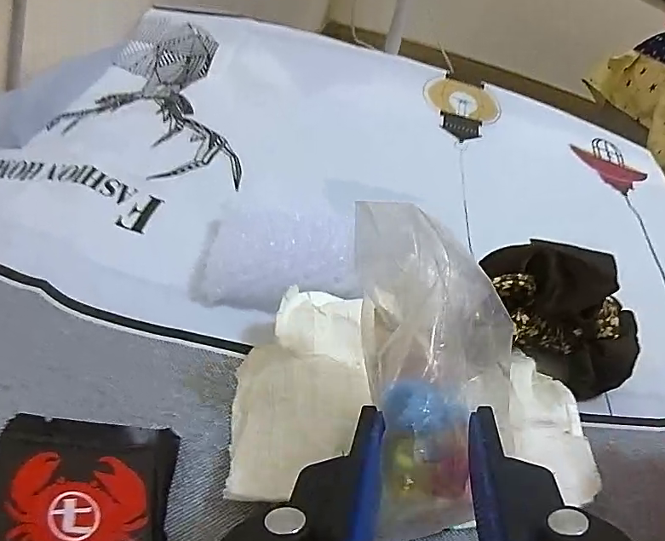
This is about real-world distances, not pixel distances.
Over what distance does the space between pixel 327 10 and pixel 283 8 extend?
493 millimetres

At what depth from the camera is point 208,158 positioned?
0.292m

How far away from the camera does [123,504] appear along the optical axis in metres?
0.141

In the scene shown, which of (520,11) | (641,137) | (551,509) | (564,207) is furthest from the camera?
(520,11)

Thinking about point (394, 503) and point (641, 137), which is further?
point (641, 137)

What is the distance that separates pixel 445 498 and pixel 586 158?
351mm

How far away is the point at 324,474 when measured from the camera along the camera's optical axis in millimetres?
94

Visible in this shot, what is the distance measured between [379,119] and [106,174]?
194mm

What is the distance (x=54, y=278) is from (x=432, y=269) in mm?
167

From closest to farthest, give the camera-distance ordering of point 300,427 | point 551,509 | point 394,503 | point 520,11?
1. point 551,509
2. point 394,503
3. point 300,427
4. point 520,11

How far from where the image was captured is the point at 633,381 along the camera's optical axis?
0.218 m

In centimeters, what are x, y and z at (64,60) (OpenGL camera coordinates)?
(-19.4, 14.5, -31.4)

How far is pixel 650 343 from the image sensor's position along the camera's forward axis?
0.780 feet

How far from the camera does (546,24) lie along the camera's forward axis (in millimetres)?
1273

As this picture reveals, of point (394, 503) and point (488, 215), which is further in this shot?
point (488, 215)

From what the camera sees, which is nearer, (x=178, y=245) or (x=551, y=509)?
(x=551, y=509)

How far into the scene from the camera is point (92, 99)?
13.12 inches

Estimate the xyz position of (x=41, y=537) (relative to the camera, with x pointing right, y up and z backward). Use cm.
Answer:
(-9.1, -7.6, -12.4)

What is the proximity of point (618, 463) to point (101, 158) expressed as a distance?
0.302m

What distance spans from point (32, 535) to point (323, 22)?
1.426 meters

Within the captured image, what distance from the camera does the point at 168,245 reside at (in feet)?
0.777

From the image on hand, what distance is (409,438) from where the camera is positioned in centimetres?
11.5

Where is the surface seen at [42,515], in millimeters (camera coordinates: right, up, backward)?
(-92, -71, -130)
